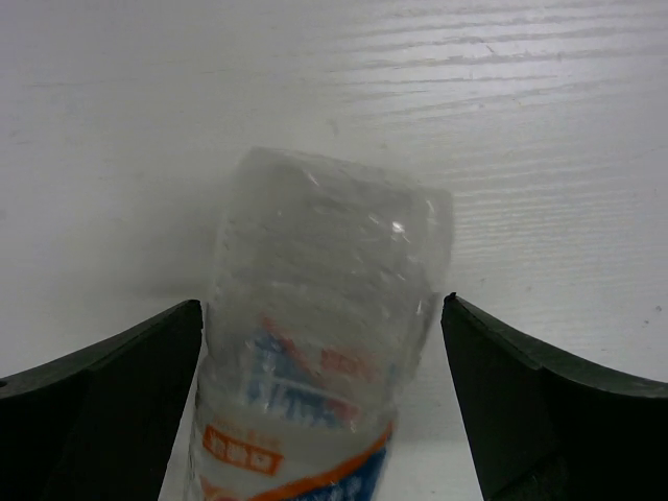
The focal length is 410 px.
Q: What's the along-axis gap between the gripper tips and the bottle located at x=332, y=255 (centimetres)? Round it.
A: 1 cm in the pointing direction.
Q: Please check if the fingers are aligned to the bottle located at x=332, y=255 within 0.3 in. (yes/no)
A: No.
